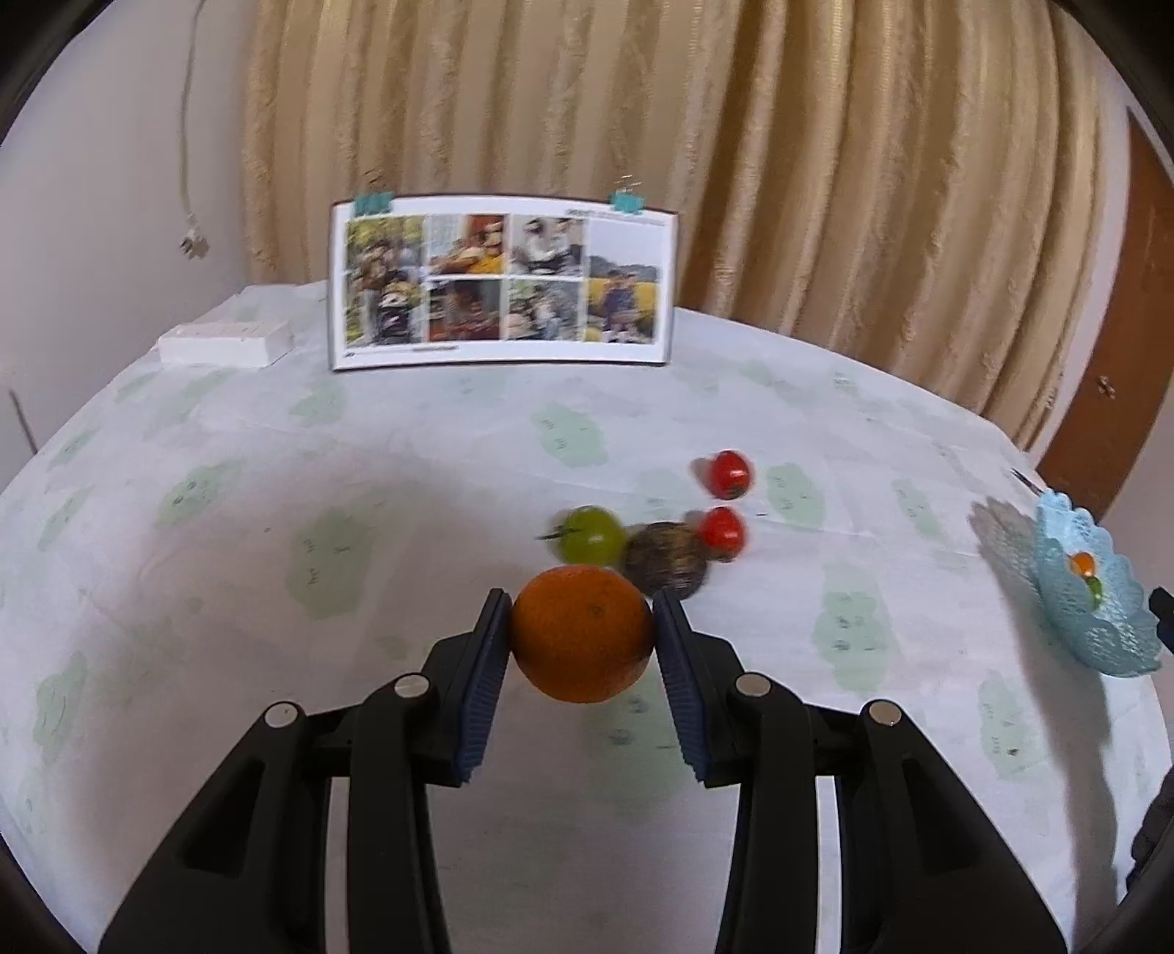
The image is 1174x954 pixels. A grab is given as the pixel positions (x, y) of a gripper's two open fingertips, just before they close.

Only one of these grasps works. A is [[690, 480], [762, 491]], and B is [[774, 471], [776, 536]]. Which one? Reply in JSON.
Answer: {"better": "A", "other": "misses"}

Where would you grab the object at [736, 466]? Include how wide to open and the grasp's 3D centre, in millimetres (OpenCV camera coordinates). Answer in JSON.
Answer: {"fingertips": [[677, 471], [773, 496]], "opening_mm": 63, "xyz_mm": [88, 0, 263]}

